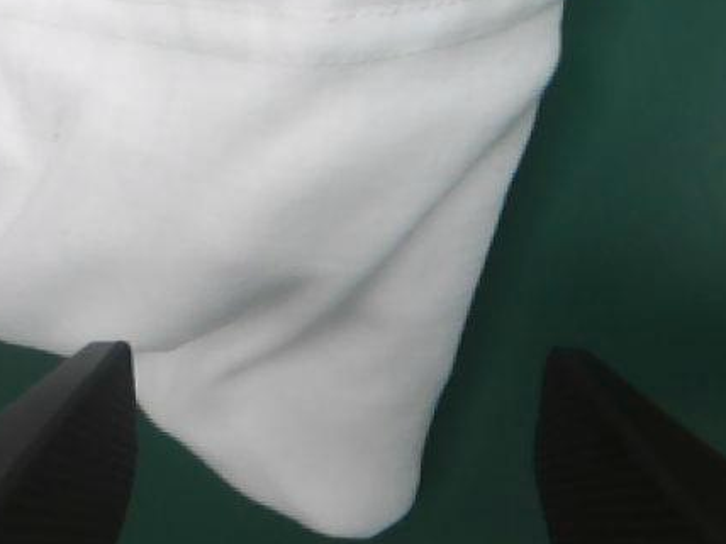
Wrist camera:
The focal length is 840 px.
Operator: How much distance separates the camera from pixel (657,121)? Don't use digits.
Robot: Six inches.
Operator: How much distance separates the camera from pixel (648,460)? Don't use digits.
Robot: Four inches.
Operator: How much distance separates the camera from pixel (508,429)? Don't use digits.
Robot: Seven inches.
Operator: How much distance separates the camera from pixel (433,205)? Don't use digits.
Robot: Six inches.
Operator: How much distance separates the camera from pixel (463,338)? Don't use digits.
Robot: Seven inches.
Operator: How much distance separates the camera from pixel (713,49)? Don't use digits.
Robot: Six inches.
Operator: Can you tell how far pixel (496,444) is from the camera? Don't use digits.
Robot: Seven inches.
